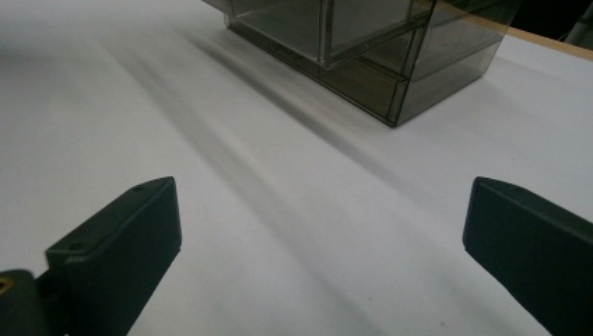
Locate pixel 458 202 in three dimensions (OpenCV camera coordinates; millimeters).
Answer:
(89, 19, 166)

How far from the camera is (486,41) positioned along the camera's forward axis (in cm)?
23.7

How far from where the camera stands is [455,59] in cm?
21.5

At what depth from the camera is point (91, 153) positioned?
185mm

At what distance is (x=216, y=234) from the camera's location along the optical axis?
14.7 cm

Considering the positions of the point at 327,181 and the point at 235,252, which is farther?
the point at 327,181

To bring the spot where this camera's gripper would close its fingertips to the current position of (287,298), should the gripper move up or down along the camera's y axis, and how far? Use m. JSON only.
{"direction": "down", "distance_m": 0.048}

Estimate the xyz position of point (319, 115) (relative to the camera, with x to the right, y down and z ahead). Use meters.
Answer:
(0.017, -0.038, 0.222)

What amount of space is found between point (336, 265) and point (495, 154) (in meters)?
0.138

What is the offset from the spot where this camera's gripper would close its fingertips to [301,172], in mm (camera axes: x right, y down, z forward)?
(-6, -4, 67)

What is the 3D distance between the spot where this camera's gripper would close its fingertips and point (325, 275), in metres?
0.046

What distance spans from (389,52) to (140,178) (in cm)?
16.8

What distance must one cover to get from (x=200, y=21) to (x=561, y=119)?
0.363 meters

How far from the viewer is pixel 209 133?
7.98 inches

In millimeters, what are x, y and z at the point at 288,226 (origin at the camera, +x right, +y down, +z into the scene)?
(-4, 29, 152)

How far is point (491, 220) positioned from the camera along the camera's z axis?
8.1cm

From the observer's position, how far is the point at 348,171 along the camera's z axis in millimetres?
181

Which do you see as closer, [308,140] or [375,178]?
[375,178]

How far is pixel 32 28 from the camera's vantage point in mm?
323

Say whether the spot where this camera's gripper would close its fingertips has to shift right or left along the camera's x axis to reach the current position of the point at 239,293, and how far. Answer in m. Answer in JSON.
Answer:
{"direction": "left", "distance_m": 0.032}

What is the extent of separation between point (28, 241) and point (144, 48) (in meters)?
0.219

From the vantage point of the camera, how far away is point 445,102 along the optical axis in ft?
0.795

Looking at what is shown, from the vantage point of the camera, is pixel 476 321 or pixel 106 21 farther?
pixel 106 21

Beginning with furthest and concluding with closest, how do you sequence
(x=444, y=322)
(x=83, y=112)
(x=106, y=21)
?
(x=106, y=21), (x=83, y=112), (x=444, y=322)

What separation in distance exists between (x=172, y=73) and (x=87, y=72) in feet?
0.239

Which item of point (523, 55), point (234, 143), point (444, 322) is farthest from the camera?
point (523, 55)

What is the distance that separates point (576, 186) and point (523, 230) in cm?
15.3
